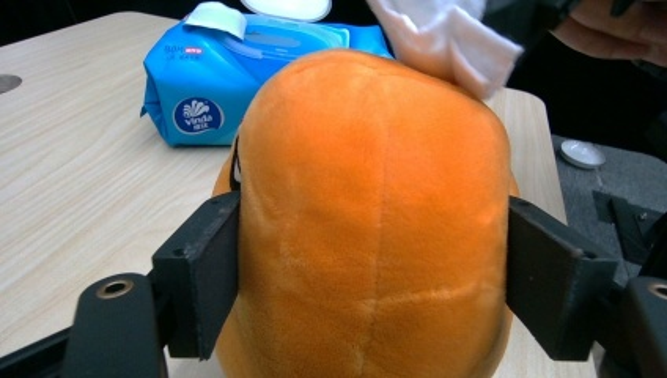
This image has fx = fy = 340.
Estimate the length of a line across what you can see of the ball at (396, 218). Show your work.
Actual size ≈ 6.2 cm
Opposite edges: (241, 211), (505, 223)
Apparent size = √((505 - 241)² + (223 - 211)²) = 264 px
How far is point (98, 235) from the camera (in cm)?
20.5
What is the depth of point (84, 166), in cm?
24.9
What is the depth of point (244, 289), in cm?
8.2
